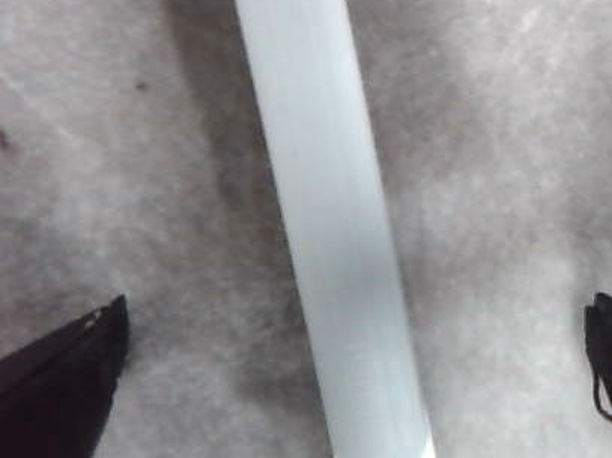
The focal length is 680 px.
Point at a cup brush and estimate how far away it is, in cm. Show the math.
Position in the image: (319, 195)
Edge pixels: (277, 188), (379, 166)
Span in pixels = sqrt((379 - 277)**2 + (188 - 166)**2) = 104 px
Actual span ~ 1.8 cm
Distance from the camera = focal length * actual span / span in pixels = 680 * 1.8 / 104 = 11.8 cm
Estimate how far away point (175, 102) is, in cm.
13.4
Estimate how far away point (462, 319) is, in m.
0.136
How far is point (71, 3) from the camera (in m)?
0.134
